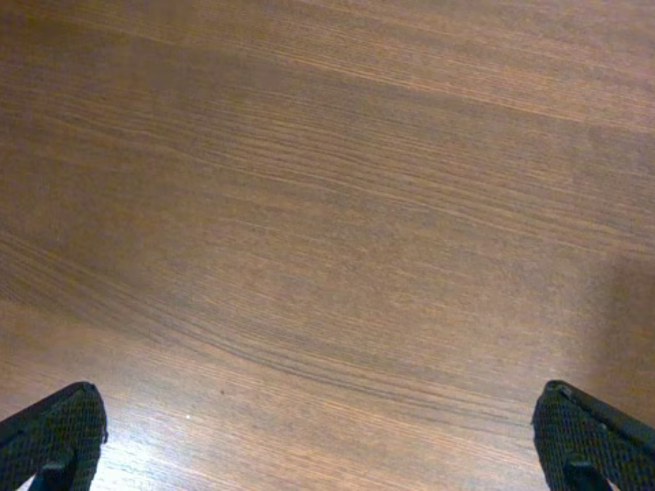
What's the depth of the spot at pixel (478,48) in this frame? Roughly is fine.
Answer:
Roughly 39 centimeters.
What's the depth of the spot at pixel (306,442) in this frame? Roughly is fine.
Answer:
Roughly 38 centimeters.
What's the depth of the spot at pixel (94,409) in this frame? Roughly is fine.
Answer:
Roughly 9 centimeters.
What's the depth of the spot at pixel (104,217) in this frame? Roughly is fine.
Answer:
Roughly 42 centimeters.
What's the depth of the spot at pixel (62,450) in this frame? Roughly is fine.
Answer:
Roughly 8 centimeters.
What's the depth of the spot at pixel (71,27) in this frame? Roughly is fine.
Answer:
Roughly 44 centimeters.
